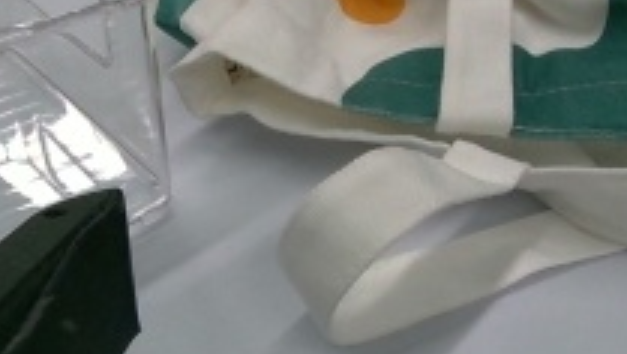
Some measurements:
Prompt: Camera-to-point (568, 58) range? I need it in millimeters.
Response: 231mm

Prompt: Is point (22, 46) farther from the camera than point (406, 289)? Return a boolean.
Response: False

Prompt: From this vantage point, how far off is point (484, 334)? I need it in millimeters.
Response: 186mm

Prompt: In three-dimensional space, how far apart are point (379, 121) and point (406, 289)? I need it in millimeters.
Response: 64mm

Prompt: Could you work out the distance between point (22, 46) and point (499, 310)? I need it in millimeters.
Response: 148mm

